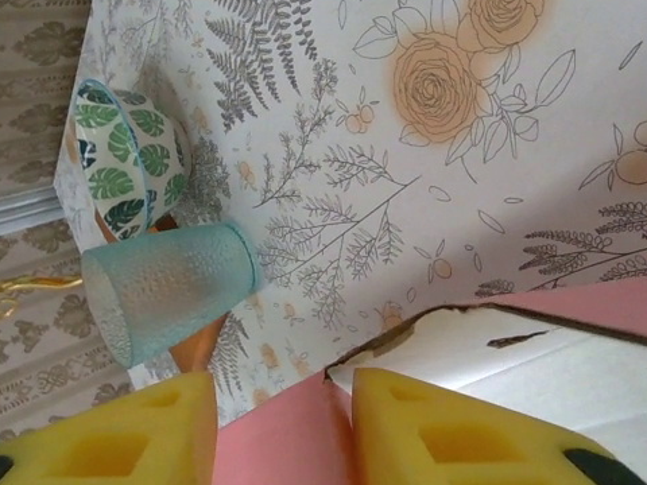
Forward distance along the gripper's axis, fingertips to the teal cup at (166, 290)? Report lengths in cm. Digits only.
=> 18.4
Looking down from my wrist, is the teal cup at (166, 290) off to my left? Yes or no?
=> Yes.
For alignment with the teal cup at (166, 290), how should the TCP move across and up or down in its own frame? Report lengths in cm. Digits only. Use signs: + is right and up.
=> [-6.4, -10.8]
